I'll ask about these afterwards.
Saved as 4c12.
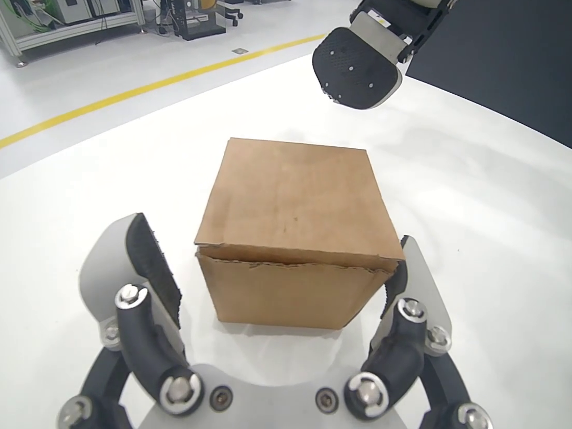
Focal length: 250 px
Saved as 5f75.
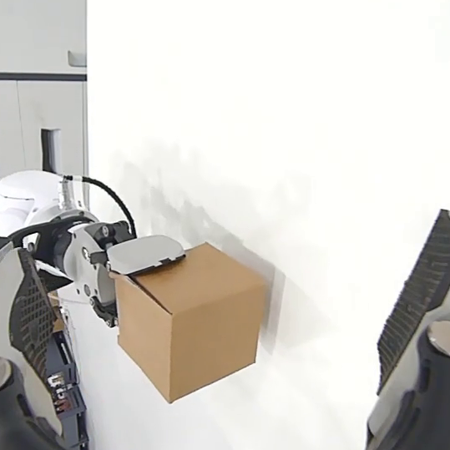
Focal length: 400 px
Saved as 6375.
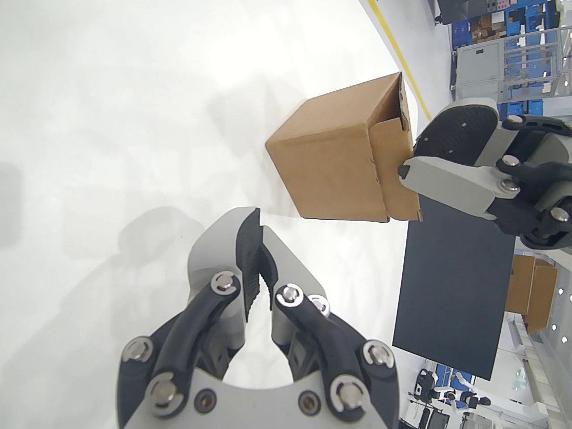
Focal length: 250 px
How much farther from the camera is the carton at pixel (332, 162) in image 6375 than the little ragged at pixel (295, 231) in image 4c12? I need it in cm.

6.9 cm

